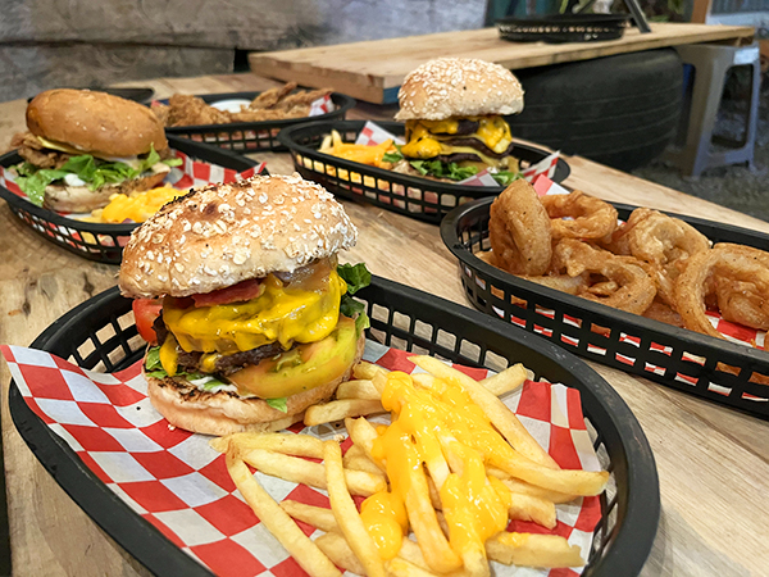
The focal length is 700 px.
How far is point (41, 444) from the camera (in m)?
0.290
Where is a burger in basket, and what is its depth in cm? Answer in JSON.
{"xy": [245, 303], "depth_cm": 32.4}
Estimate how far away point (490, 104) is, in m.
0.575
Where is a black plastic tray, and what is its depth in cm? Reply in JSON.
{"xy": [383, 180], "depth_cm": 54.3}
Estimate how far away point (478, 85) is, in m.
0.574
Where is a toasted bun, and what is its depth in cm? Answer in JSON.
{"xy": [233, 236], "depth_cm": 31.2}
